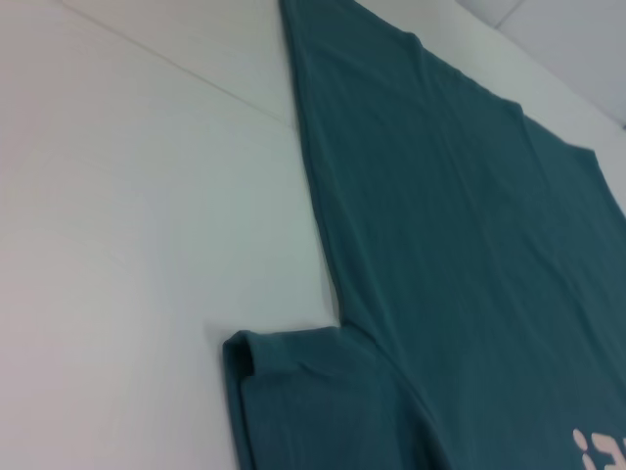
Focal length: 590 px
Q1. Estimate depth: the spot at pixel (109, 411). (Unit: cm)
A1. Estimated at 20.5cm.

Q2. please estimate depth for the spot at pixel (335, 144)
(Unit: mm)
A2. Maybe 418mm.

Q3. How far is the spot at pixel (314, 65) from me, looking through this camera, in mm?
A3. It's roughly 476mm from the lens.

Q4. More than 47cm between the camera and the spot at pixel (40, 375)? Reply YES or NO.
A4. NO.

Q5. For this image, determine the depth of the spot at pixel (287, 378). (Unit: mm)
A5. It's roughly 262mm from the lens.

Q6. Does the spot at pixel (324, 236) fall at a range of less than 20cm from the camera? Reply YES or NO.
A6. NO.

